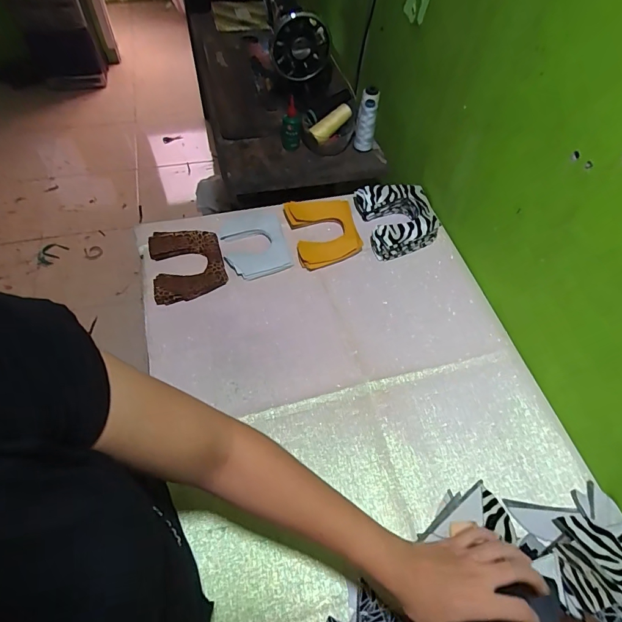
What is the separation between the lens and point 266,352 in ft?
2.231

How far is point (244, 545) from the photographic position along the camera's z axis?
1.686ft

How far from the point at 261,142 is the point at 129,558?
0.907m

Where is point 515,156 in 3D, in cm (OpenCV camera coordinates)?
(32.8, -24.8, 64.4)

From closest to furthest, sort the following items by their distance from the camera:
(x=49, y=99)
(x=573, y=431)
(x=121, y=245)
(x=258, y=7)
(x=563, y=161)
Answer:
(x=563, y=161) < (x=573, y=431) < (x=258, y=7) < (x=121, y=245) < (x=49, y=99)

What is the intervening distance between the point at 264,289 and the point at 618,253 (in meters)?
0.531

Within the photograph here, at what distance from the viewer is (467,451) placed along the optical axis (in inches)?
23.33

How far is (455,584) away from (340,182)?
2.663ft

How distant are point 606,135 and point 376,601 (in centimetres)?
61.2

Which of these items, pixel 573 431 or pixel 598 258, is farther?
pixel 573 431

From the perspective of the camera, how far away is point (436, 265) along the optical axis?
78.9cm

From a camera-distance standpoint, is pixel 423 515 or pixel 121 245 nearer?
pixel 423 515

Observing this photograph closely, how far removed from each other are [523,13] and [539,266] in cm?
37.3

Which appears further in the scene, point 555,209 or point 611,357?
point 555,209

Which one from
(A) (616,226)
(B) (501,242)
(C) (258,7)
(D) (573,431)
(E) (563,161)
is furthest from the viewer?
(C) (258,7)

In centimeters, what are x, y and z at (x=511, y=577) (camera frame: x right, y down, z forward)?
(18.8, 25.0, 37.8)

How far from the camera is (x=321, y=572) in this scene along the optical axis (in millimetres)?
502

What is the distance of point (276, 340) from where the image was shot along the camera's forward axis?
0.692m

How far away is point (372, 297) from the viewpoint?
0.741 meters

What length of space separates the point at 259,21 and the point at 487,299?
1197 millimetres

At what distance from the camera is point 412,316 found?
0.726 m

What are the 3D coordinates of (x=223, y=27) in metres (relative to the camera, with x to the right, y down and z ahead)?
(-0.287, -0.934, 1.325)

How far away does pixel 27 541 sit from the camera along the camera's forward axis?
0.389 meters
